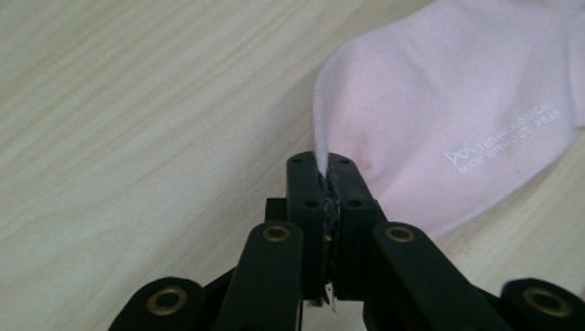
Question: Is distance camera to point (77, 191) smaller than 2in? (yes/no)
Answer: No

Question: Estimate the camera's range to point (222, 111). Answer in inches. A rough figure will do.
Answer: Around 6in.

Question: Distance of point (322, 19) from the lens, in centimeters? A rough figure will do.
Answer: I'd estimate 16cm.

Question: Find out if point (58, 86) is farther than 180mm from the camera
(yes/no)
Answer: No

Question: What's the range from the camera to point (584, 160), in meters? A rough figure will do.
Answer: 0.14m from the camera.

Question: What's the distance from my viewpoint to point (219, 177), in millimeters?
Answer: Looks like 134mm.

